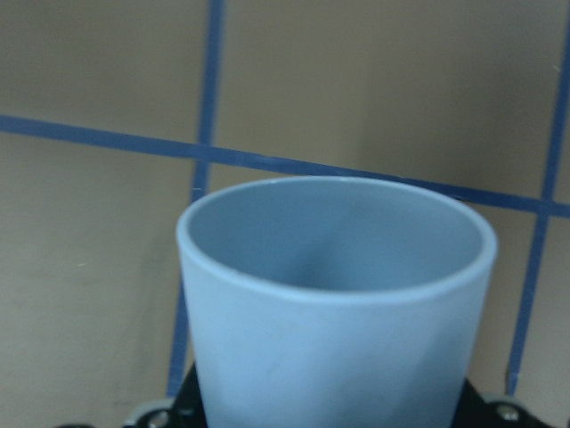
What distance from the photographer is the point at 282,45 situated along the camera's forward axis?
0.843 ft

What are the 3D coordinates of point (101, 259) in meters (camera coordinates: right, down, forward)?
(-0.117, 0.029, 0.260)

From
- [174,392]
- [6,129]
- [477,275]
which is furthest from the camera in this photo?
[174,392]

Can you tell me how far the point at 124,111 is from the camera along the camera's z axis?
0.824 feet

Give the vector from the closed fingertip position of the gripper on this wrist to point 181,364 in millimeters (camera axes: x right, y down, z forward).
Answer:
(-82, 42, 114)

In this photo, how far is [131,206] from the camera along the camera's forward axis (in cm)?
25.8

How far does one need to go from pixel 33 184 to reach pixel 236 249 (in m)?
0.178

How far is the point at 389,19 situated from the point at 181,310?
0.229 metres

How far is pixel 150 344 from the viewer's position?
27.0 centimetres

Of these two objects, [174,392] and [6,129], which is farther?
[174,392]

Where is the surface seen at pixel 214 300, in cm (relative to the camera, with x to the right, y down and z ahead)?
(-1.7, 2.0, 9.8)

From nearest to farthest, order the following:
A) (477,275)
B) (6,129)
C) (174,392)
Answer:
(477,275) → (6,129) → (174,392)

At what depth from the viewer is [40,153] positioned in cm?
24.9

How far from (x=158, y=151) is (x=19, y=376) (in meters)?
0.170

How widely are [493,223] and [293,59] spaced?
17.5cm

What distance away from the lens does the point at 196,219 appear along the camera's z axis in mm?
132

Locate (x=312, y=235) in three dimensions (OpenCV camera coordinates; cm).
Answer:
(0.9, 0.8, 14.9)

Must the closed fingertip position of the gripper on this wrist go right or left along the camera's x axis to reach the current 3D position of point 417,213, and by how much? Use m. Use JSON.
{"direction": "right", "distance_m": 0.036}

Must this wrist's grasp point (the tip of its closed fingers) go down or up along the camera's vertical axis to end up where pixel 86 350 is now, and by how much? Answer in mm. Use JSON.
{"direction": "down", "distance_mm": 30}

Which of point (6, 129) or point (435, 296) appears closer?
point (435, 296)

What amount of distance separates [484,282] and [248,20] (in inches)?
7.82

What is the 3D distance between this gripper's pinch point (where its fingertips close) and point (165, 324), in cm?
14.3

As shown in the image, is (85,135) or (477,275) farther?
(85,135)

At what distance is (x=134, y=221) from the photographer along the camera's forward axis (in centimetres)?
26.0

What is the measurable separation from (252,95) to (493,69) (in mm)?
161

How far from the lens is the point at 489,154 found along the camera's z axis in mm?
280

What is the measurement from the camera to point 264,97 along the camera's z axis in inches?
10.21
